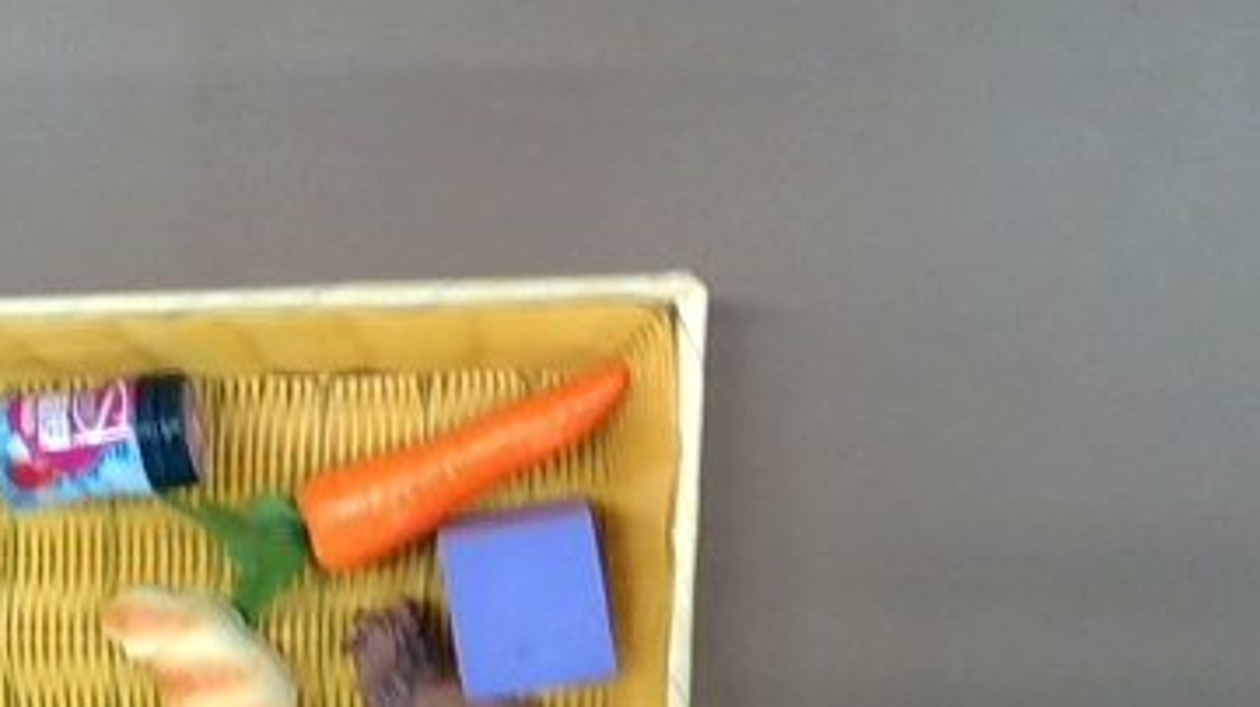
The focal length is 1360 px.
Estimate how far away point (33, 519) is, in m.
0.572
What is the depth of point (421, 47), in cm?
55.0
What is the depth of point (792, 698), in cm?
56.5
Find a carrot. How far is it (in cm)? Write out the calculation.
Pixel: (372, 509)
Edge pixels: (309, 531), (600, 419)
Span in the image = √((600 − 309)² + (531 − 419)²) = 312 px
Actual span ≈ 12.0 cm
Depth = focal length × actual span / span in the image = 1360 × 12.0 / 312 = 52.3 cm
